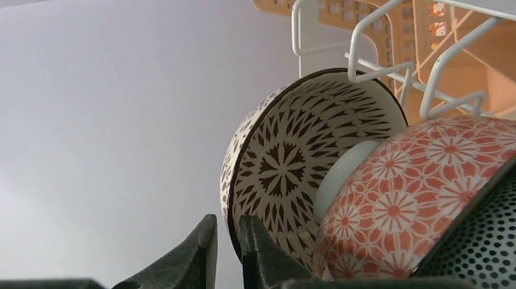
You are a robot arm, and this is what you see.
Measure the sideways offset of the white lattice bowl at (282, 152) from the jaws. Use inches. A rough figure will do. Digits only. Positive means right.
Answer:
+1
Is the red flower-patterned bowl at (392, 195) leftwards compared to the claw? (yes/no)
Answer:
No.
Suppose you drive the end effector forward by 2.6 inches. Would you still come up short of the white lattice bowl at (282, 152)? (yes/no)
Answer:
No.
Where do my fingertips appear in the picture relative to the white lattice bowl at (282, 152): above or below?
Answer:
Below.
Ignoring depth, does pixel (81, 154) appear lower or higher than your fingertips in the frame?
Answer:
Higher.
